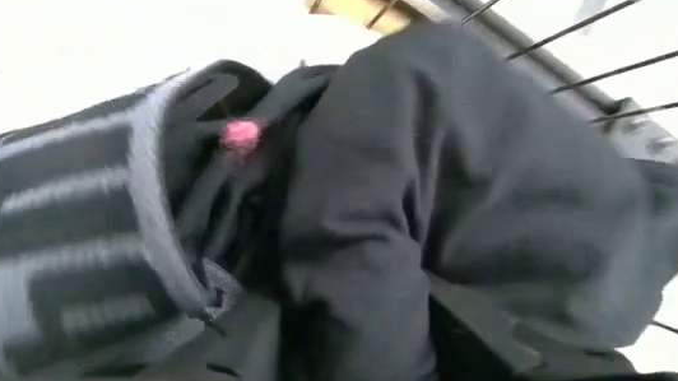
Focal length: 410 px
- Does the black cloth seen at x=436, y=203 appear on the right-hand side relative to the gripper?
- Yes.
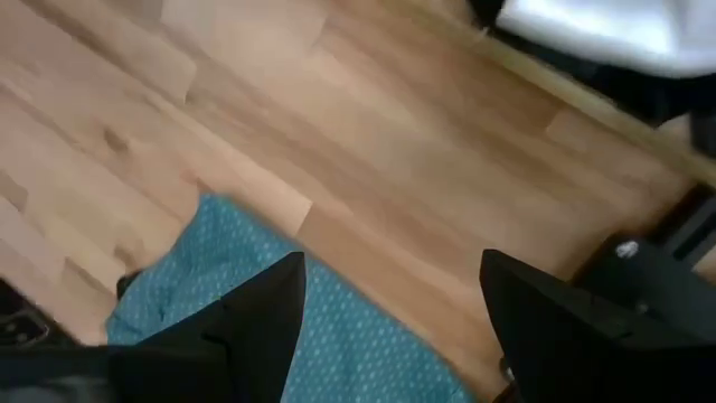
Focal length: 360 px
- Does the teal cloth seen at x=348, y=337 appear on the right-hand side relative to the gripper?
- No.
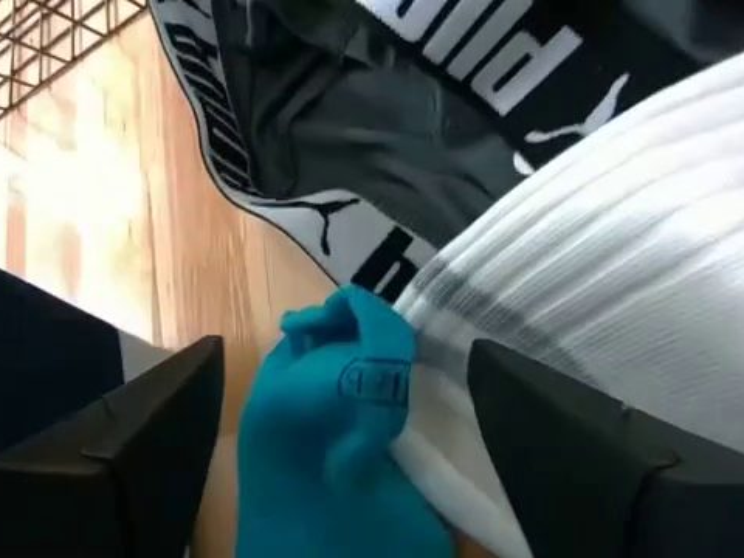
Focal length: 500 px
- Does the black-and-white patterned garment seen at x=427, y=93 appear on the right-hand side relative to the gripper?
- Yes.
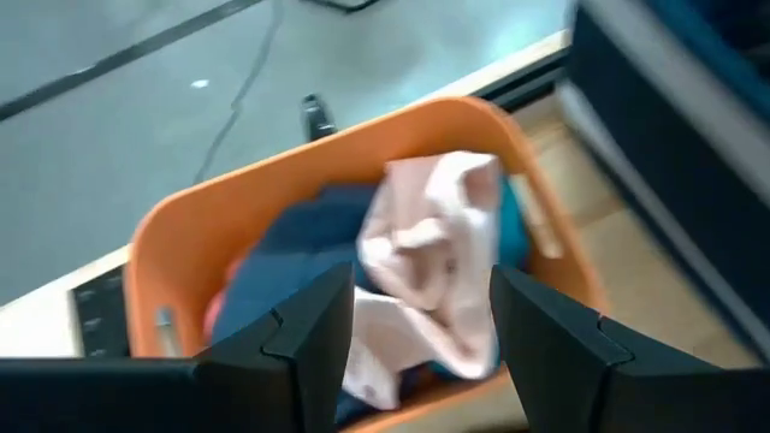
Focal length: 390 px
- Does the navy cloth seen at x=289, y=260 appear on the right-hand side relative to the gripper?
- No.
